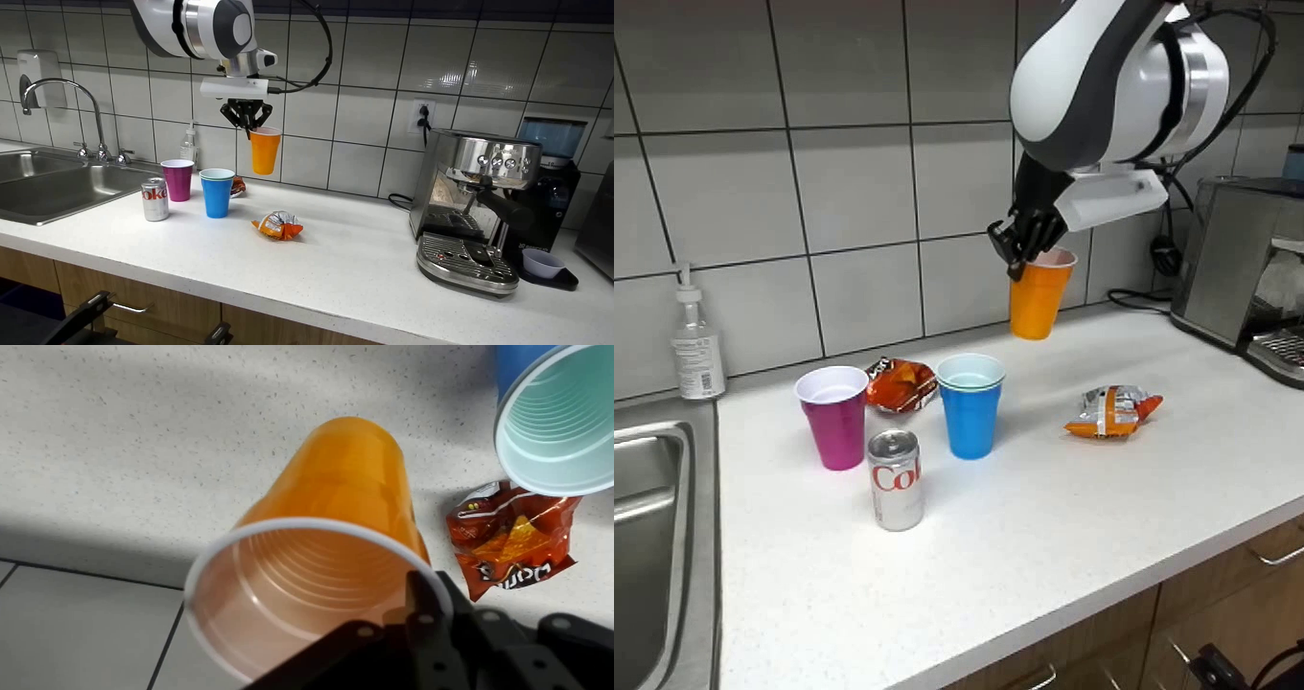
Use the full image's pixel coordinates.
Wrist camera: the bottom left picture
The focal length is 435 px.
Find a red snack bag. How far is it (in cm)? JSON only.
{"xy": [514, 534], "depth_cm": 36.7}
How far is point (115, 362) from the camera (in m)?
0.345
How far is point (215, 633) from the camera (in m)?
0.151
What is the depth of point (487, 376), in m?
0.329
